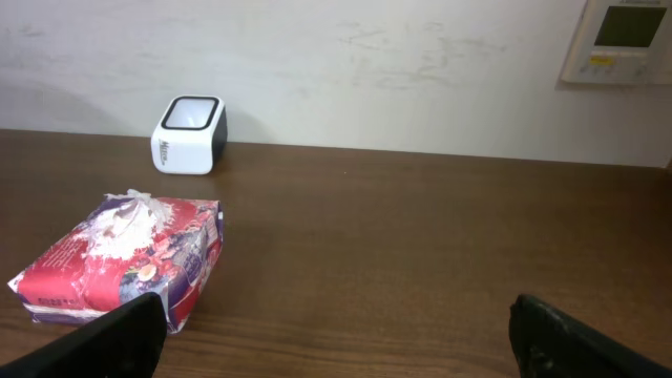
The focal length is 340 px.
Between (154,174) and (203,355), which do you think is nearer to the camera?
(203,355)

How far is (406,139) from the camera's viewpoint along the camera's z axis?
61.1 centimetres

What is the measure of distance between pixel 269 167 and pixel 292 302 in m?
0.28

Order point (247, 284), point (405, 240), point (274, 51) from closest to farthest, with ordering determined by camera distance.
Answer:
point (247, 284), point (405, 240), point (274, 51)

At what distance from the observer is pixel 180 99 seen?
0.55 metres

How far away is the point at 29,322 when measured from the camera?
11.12 inches

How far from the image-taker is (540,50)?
0.52m

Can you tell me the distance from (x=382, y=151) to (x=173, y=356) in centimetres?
46.1

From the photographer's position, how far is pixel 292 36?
54.0 centimetres

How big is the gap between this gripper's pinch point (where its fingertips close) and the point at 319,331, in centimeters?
21.1

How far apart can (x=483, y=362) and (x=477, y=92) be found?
43.3cm

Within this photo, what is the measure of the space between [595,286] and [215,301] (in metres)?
0.38

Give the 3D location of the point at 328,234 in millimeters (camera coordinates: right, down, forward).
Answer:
(-6, 55, 403)

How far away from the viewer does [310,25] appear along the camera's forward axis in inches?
20.87

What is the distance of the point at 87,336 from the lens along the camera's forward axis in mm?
68

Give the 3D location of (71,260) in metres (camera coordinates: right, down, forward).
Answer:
(-0.205, 0.057, 0.265)

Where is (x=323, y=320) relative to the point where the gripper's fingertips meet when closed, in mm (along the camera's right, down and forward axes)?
(-8, 81, 201)

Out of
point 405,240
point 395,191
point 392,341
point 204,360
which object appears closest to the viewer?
point 204,360

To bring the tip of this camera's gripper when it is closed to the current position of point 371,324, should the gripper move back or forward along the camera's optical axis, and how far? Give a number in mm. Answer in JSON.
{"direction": "forward", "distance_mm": 200}

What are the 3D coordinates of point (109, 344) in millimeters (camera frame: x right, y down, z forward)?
(-48, 34, 73)

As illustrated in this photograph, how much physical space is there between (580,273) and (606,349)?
0.37 m

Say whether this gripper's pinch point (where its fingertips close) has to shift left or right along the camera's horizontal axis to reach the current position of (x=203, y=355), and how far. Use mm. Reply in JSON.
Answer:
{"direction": "left", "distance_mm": 101}

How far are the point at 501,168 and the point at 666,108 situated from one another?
0.895 feet

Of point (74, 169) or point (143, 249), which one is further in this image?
point (74, 169)

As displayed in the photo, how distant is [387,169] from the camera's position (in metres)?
0.56

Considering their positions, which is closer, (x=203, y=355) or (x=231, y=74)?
(x=203, y=355)

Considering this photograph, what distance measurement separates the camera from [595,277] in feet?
1.17
